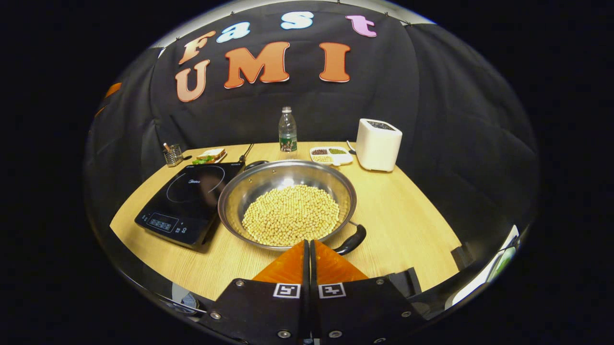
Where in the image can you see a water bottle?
[287, 129]

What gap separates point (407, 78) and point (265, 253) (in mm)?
1048

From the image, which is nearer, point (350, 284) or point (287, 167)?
point (350, 284)

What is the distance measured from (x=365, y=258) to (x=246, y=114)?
833 millimetres

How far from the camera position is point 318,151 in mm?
597

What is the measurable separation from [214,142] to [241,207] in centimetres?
68.2

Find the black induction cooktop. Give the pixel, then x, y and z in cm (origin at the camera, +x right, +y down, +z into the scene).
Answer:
(188, 201), at (-28.3, 7.0, 27.9)

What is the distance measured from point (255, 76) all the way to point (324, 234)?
0.81 m

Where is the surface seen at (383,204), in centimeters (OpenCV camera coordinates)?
(18.7, 8.1, 34.2)

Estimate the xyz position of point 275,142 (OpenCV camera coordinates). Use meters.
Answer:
(-0.179, -0.213, 0.817)

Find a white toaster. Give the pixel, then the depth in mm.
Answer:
(378, 144), 426 mm

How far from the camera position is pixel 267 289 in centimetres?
5.9

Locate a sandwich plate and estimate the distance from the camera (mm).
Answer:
(210, 155), 522 mm

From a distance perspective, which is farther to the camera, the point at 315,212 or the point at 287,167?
the point at 287,167

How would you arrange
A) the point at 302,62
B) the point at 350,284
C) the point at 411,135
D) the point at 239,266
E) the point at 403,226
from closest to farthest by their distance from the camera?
1. the point at 350,284
2. the point at 239,266
3. the point at 403,226
4. the point at 302,62
5. the point at 411,135

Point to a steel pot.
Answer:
(287, 207)

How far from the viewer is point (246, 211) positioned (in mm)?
304

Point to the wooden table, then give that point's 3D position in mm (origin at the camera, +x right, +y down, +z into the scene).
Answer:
(407, 224), at (225, 124, 275)

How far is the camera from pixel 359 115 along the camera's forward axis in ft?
2.42

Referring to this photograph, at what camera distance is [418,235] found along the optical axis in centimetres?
24.2

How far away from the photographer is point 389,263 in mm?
199

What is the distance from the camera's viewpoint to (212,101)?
618 millimetres

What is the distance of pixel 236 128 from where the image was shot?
0.74 metres
